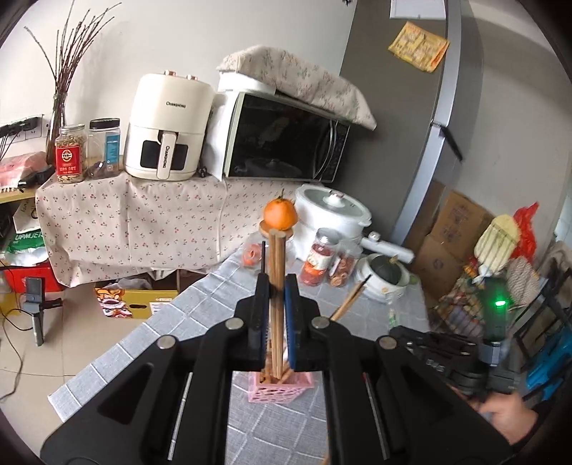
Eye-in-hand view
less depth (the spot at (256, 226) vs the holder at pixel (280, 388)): holder at pixel (280, 388)
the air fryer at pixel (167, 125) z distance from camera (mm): 471
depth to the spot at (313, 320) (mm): 81
